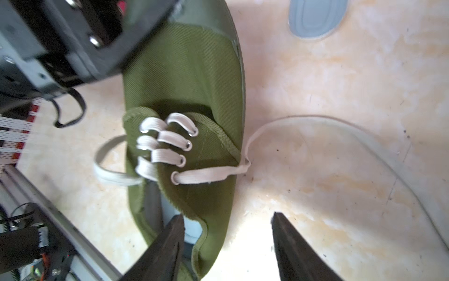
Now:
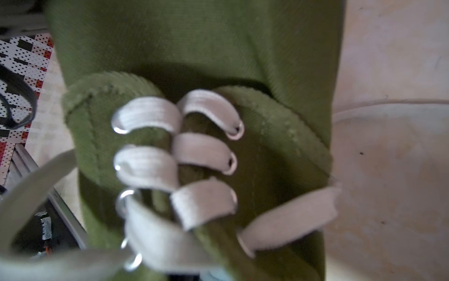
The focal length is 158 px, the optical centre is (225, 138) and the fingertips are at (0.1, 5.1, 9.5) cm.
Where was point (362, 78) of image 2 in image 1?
[276, 104]
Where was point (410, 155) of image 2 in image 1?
[300, 149]
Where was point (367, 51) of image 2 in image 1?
[278, 89]
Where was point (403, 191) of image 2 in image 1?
[298, 170]
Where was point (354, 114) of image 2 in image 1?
[275, 124]
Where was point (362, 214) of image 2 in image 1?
[278, 186]
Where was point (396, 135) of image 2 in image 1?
[294, 137]
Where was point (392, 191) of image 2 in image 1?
[293, 171]
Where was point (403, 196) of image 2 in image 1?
[298, 173]
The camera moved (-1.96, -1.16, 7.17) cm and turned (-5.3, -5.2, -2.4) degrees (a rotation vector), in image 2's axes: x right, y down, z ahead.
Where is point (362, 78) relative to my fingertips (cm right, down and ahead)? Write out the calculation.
Match in image 1: (276, 104)
Lens distortion: small
Without the rotation = (276, 104) rotated by (5.3, 5.2, 2.4) degrees = (296, 89)
Shift in x = 296 - 362 = -66 px
Pixels from centre = 296 - 225 = 71 px
Depth = (focal length × move right - pixels from centre × move ahead) / shift = (158 × (-1.96) - 71 × 7.17) / (-66) = (-309.68 - 509.07) / (-66) = -818.75 / (-66) = 12.4 cm
Right of the camera ≈ 10.8 cm
Down from the camera ≈ -4.4 cm
Offset = (right, down, depth) - fingertips = (10.8, -4.4, 12.4) - (0.1, 5.1, 9.5) = (10.7, -9.5, 2.9) cm
Is that point where the fingertips would close? no
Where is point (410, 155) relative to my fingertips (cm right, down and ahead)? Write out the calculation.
Match in image 1: (300, 149)
Lens distortion: small
Without the rotation = (300, 149) rotated by (5.3, 5.2, 2.4) degrees = (318, 138)
Shift in x = 318 - 410 = -92 px
Pixels from centre = 318 - 225 = 93 px
Depth = (focal length × move right - pixels from centre × move ahead) / shift = (158 × (-1.96) - 93 × 7.17) / (-92) = (-309.68 - 666.81) / (-92) = -976.49 / (-92) = 10.6 cm
Right of the camera = (x - centre x) × depth / focal length = (410 - 225) × 10.6 / 158 = 12.4 cm
Down from the camera = (y - centre y) × depth / focal length = (155 - 138) × 10.6 / 158 = 1.1 cm
Offset = (right, down, depth) - fingertips = (12.4, 1.1, 10.6) - (0.1, 5.1, 9.5) = (12.3, -4.0, 1.1) cm
Is that point where the fingertips would close? no
